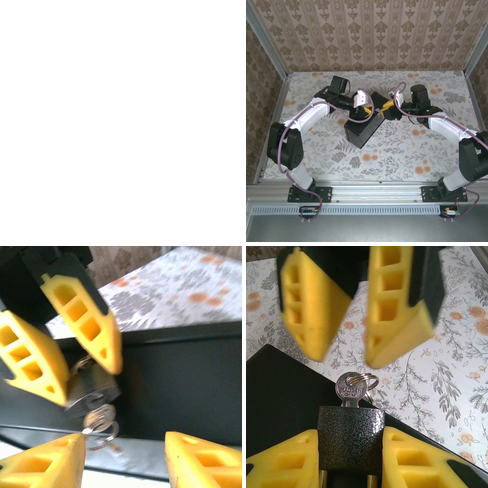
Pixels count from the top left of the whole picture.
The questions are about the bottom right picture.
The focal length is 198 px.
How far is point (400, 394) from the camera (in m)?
0.300
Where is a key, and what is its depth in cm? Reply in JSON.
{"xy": [352, 388], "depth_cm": 10.2}
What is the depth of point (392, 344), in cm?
9.2
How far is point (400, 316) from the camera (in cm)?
8.6
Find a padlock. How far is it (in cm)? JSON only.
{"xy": [350, 429], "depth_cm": 8.7}
